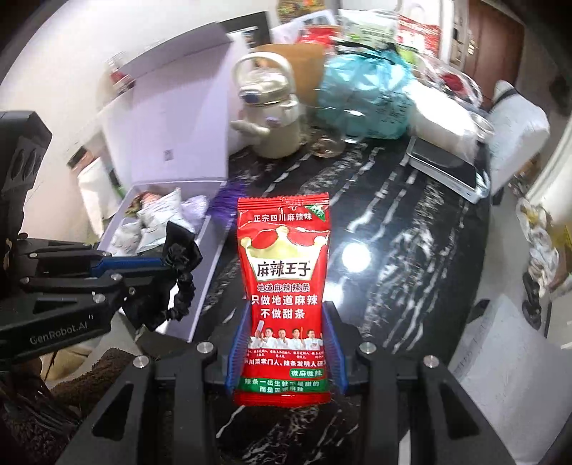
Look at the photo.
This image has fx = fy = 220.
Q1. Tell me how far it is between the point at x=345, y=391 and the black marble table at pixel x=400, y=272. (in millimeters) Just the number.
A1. 238

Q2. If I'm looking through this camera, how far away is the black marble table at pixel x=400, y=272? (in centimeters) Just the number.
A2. 26.0

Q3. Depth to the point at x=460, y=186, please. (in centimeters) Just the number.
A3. 28.6

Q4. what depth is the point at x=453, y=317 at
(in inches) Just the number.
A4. 8.6

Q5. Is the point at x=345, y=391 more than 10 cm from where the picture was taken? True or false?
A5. False

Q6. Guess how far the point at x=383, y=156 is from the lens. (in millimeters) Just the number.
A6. 366

